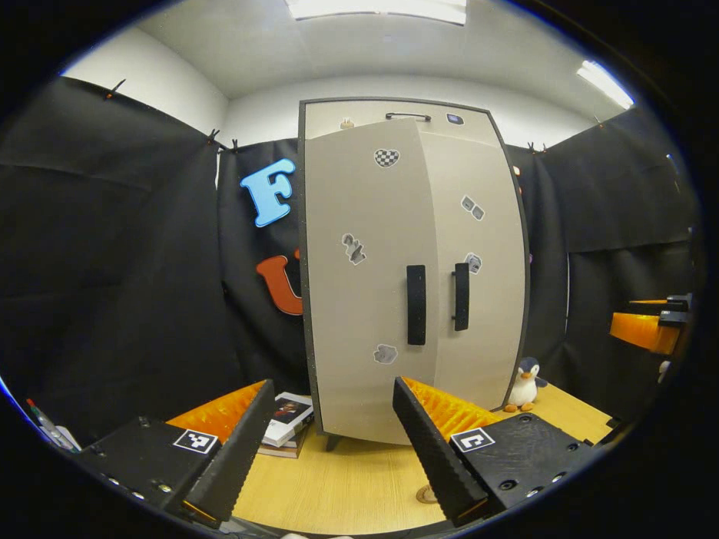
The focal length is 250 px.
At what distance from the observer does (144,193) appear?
56.3 cm

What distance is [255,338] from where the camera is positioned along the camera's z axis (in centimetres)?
107.5

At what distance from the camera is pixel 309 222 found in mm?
471

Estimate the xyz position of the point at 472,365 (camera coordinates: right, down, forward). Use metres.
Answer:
(0.261, 0.242, 0.483)

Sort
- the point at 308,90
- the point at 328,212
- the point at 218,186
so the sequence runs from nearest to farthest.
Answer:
1. the point at 328,212
2. the point at 218,186
3. the point at 308,90

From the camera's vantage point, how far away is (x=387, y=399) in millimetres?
437

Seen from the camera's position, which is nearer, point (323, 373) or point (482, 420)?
point (482, 420)

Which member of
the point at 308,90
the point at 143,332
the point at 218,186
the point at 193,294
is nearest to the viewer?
the point at 143,332

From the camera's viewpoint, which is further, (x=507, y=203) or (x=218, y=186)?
(x=218, y=186)

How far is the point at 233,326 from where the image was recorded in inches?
41.50

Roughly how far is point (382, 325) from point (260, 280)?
2.644ft

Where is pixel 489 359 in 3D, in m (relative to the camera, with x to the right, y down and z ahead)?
(0.309, 0.235, 0.488)

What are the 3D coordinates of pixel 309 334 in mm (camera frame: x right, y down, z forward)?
(-100, 150, 484)

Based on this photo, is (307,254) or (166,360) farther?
(166,360)

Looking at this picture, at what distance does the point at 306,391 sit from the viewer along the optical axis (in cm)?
113.3

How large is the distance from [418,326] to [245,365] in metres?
1.052

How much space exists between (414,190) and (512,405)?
2.746 ft

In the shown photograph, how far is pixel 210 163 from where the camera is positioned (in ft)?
2.911

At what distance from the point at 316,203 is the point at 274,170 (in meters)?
0.751

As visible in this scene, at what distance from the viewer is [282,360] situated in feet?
3.616

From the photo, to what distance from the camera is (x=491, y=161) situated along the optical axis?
0.452 metres

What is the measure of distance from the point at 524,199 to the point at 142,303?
68.58 inches

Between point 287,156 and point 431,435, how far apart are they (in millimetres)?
1237
